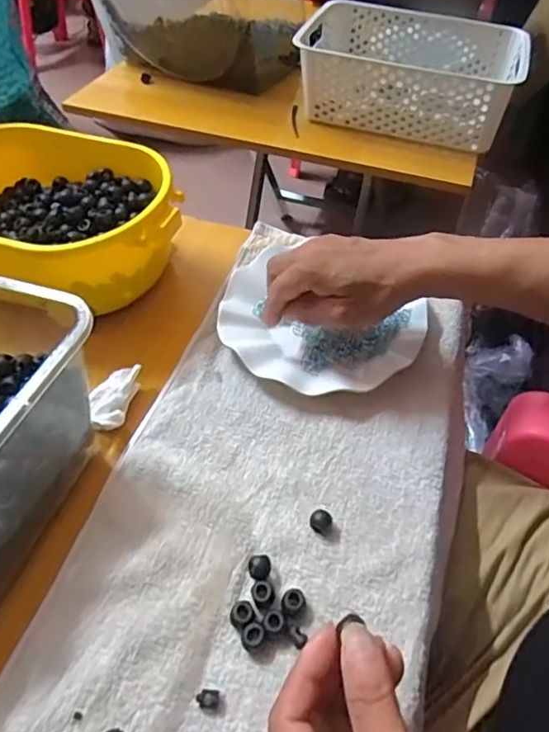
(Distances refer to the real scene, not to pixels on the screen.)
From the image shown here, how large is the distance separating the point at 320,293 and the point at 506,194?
72.2cm

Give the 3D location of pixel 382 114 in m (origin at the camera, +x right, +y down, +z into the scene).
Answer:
(0.151, -0.352, 0.721)

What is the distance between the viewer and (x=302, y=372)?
47.4cm

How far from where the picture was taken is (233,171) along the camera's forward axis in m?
1.514

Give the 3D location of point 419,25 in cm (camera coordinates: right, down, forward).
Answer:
(22.3, -52.4, 76.8)

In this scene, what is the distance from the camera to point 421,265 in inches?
16.03

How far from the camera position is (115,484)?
1.429 ft

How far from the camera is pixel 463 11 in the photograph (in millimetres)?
1133

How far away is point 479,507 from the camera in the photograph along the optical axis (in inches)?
18.21

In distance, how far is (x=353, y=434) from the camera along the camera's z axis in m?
0.451

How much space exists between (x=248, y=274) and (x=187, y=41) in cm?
46.1

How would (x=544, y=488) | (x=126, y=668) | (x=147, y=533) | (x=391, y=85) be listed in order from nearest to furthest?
1. (x=126, y=668)
2. (x=147, y=533)
3. (x=544, y=488)
4. (x=391, y=85)

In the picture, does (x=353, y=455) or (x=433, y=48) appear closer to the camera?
(x=353, y=455)

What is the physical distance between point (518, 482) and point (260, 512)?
9.00 inches

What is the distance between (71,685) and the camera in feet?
1.195

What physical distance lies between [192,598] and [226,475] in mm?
83

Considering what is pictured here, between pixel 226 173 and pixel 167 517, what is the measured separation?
1277mm

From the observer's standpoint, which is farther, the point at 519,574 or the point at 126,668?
the point at 519,574

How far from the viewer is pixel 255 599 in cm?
37.8

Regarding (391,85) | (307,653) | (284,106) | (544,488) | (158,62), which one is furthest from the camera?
(158,62)

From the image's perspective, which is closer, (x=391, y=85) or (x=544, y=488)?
(x=544, y=488)

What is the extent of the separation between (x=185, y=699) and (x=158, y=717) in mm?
16

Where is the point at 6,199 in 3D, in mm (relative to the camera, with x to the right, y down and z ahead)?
(-270, -173, 581)
